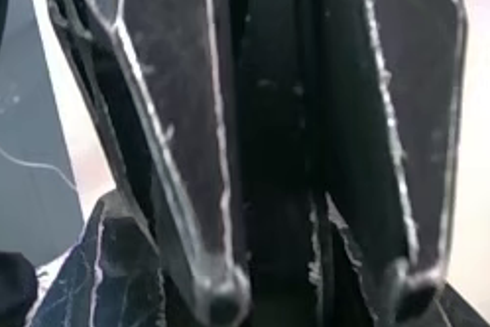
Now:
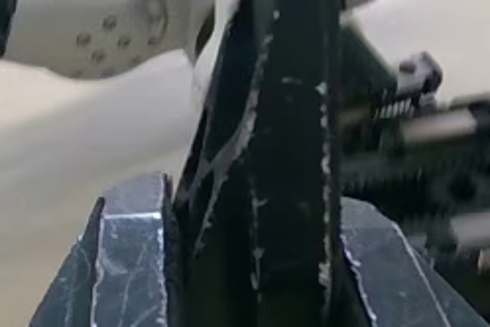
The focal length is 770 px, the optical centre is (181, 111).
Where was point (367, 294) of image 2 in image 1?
on the gripper
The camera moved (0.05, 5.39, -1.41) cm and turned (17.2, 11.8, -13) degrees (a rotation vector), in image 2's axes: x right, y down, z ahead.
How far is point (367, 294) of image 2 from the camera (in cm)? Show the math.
In image 1: it moves with the camera, so can't triangulate
Estimated depth ≈ 6.8 cm
